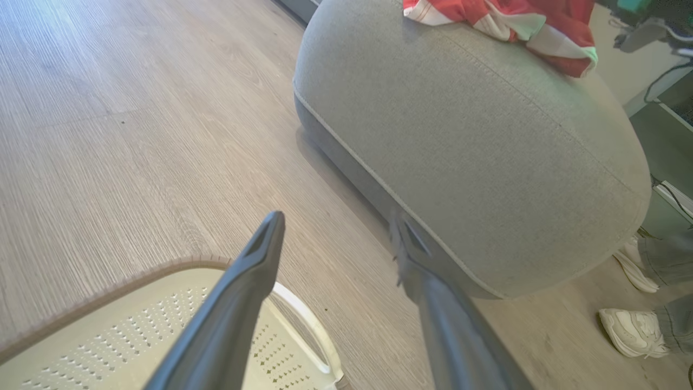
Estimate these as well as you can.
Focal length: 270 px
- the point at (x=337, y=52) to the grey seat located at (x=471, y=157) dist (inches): 10.5
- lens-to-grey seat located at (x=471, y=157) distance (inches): 13.8
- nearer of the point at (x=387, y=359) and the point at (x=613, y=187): point at (x=613, y=187)
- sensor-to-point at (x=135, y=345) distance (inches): 9.5
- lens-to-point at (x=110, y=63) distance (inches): 21.1
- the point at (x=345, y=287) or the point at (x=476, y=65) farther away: point at (x=345, y=287)
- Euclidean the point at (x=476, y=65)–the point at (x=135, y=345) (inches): 18.9
